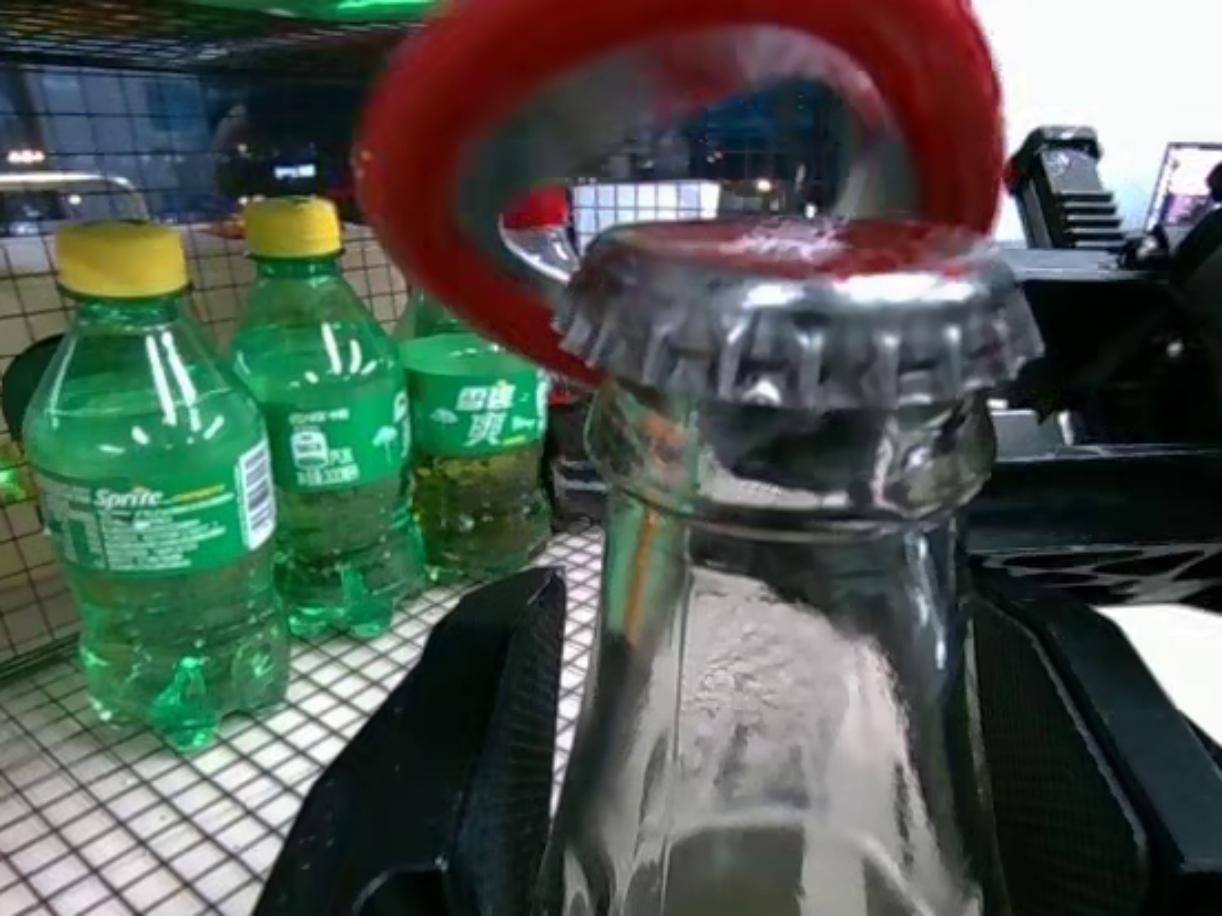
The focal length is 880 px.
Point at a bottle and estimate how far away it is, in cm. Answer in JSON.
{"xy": [143, 433], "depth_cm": 24.4}
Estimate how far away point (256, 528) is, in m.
0.274
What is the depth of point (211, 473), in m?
0.256
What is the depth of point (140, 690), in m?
0.278
